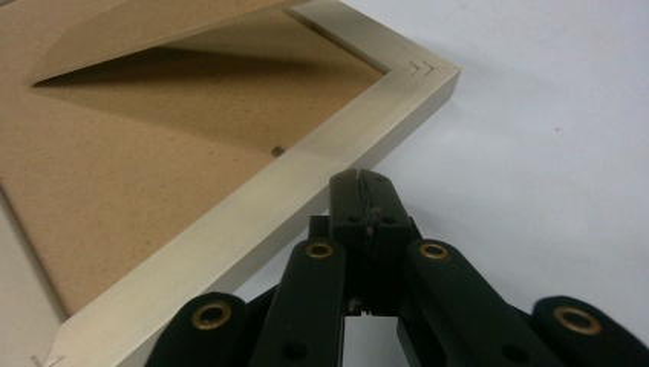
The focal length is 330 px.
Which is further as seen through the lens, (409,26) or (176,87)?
(409,26)

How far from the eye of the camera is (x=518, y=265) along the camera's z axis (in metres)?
0.13

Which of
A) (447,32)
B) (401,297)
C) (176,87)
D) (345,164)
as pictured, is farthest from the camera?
(447,32)

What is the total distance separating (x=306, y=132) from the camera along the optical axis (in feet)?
0.47

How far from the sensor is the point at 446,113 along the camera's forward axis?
0.540ft

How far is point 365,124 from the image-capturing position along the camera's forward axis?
0.14 meters

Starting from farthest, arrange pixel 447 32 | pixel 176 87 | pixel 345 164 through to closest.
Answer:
1. pixel 447 32
2. pixel 176 87
3. pixel 345 164

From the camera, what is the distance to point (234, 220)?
0.395ft

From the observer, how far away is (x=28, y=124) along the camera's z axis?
143mm

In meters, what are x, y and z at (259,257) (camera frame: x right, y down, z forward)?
(-0.023, 0.027, 0.120)

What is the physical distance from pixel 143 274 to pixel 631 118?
0.22 metres

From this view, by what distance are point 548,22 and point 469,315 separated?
0.707ft

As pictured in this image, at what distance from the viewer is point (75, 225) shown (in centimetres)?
10.7

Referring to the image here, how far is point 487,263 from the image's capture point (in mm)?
127

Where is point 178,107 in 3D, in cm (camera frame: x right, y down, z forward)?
(-6.8, -3.5, 15.5)

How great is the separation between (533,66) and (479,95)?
0.128 feet

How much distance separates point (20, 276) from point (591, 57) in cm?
27.6

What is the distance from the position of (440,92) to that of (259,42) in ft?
0.32

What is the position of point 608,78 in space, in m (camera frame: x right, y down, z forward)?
(0.148, -0.054, 0.172)

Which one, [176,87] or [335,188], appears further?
[176,87]

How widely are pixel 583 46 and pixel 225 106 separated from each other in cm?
19.8

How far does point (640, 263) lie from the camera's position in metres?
0.12

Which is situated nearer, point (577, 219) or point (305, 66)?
point (577, 219)
